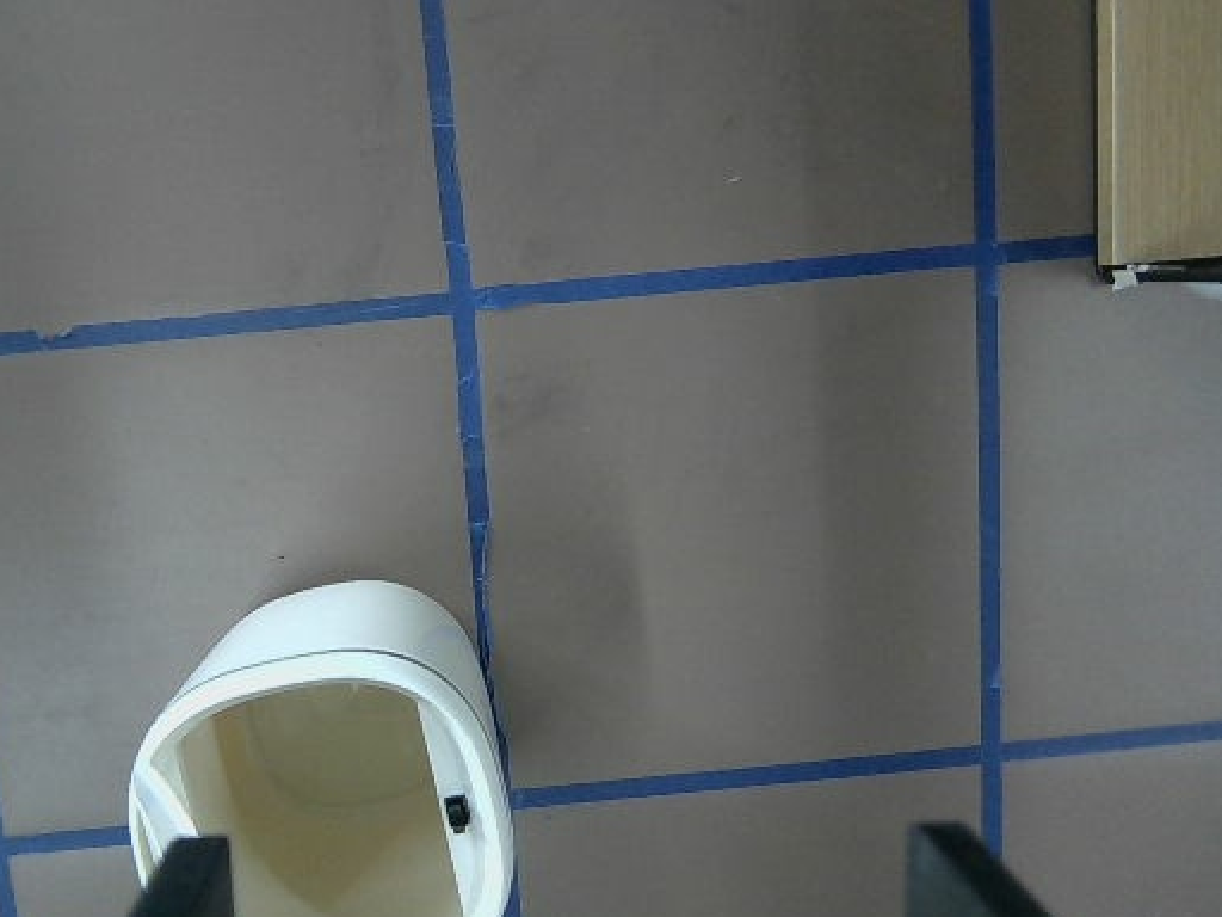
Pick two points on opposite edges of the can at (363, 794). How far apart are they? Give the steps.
Real size ≈ 13.1 cm
Opposite edges: (129, 838), (502, 769)
Size in the image = √((502 - 129)² + (838 - 769)²) = 379 px
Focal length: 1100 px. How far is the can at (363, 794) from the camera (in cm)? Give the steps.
Depth = focal length · real size / size in the image = 1100 · 13.1 / 379 = 38.0 cm
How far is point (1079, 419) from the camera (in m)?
0.508
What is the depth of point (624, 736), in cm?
52.6
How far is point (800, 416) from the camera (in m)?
0.505
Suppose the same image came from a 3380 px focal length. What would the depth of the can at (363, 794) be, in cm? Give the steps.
Depth = focal length · real size / size in the image = 3380 · 13.1 / 379 = 116.8 cm
